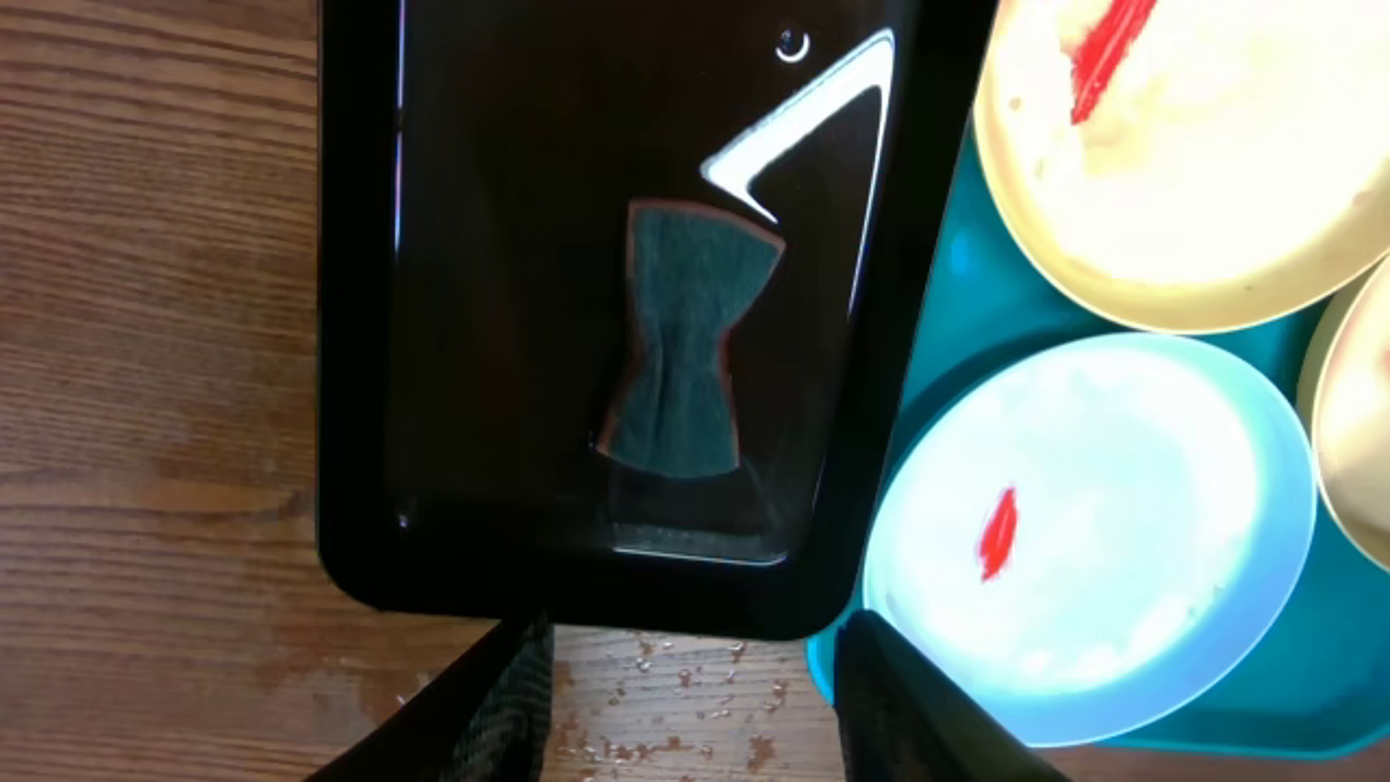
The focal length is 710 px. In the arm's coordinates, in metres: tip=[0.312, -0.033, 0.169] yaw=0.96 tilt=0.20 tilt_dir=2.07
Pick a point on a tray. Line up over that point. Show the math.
Tray: pixel (1299, 702)
Spot straight below the gripper: (656, 368)
Gap right in the image ≈ 0.313 m
Gap up in the image ≈ -0.177 m
Image right, in the arm's axes = (cos(yaw), sin(yaw)) = (cos(0.96), sin(0.96)) = (0.574, 0.819)
Image up, in the arm's axes = (-sin(yaw), cos(yaw)) = (-0.819, 0.574)
Move = gap right × image right + gap up × image up = 0.313 × (0.574, 0.819) + (-0.177) × (-0.819, 0.574) = (0.325, 0.155) m
New position = tip + move = (0.312, -0.033) + (0.325, 0.155) = (0.637, 0.122) m
Distance to move = √(0.325² + 0.155²) = 0.360 m
Lined up to begin with (within 0.02 m)? 0.360 ≥ 0.02, so no
